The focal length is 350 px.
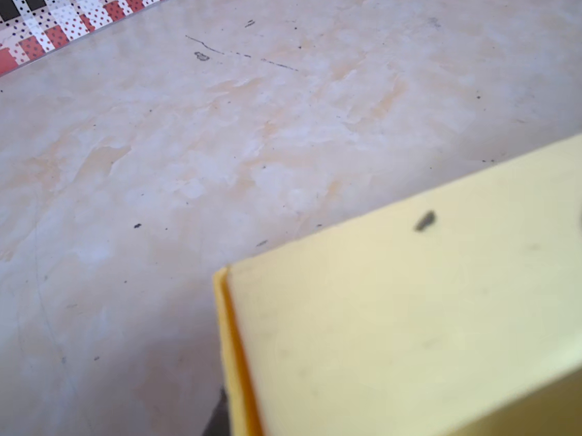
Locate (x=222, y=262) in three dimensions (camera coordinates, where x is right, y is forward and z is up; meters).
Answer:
(-0.037, 0.191, -0.022)

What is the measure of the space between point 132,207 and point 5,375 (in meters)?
0.10

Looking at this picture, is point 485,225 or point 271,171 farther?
point 271,171

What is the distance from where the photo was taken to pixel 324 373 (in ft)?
0.24

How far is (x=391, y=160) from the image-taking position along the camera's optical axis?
23.0 cm

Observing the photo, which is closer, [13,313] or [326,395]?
[326,395]

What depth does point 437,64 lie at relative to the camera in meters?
0.29

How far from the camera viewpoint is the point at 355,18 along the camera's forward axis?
1.174ft

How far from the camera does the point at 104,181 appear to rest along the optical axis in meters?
0.24

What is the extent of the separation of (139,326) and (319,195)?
119mm

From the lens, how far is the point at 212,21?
379 millimetres

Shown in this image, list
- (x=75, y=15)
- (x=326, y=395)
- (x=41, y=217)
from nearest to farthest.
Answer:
(x=326, y=395) → (x=41, y=217) → (x=75, y=15)

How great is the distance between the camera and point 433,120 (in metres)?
0.25

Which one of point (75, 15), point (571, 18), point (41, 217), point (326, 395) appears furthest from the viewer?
point (75, 15)

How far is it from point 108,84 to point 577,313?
0.35 meters

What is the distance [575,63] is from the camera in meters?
0.28

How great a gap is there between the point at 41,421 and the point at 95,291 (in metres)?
0.06

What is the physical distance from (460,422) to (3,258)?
24.2cm

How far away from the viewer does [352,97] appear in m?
0.28

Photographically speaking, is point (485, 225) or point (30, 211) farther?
point (30, 211)

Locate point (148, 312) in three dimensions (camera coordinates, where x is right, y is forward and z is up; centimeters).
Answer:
(-7.1, 17.6, -4.4)

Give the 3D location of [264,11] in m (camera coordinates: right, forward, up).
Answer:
(-0.030, 0.386, 0.223)

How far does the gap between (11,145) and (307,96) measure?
0.24m
